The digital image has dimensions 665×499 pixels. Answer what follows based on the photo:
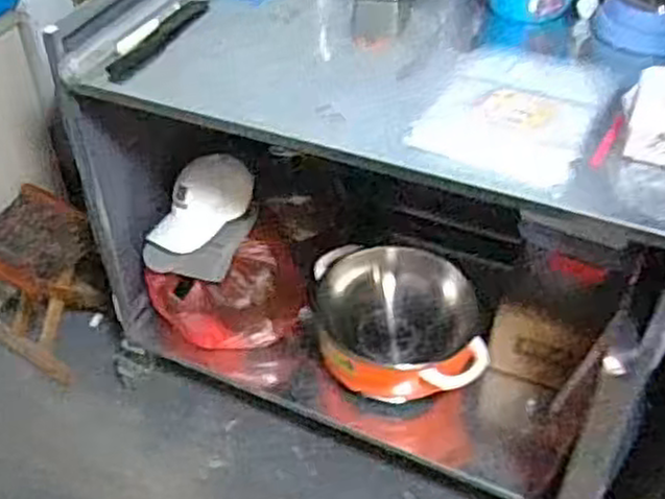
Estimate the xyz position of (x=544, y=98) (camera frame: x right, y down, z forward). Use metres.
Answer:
(0.308, -0.221, 1.151)

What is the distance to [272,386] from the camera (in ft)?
5.655

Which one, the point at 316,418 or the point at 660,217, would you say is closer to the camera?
the point at 660,217

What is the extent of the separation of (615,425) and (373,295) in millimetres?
522

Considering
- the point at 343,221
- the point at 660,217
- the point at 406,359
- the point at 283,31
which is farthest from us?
the point at 343,221

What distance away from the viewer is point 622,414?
4.335ft

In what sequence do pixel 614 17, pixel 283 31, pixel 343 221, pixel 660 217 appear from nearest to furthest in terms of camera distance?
pixel 660 217 → pixel 614 17 → pixel 283 31 → pixel 343 221

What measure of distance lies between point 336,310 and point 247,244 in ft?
0.764

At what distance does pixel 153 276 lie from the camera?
1681 millimetres

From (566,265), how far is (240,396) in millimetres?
778

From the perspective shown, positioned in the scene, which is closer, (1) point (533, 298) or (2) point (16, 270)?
(1) point (533, 298)

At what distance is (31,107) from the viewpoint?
2.056 metres

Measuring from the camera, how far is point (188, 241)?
163.8 cm

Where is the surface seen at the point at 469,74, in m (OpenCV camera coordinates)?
(0.213, -0.275, 1.221)

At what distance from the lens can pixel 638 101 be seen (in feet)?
3.589

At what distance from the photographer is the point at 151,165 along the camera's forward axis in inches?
64.77

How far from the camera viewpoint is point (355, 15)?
1.528 meters

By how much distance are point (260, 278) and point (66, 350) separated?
59.8 cm

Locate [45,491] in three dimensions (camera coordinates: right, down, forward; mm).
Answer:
(-661, 556, 1747)

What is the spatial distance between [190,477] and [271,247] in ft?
1.838

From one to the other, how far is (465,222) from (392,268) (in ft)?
0.634

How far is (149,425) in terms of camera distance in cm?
179.1

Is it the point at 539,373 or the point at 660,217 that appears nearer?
the point at 660,217
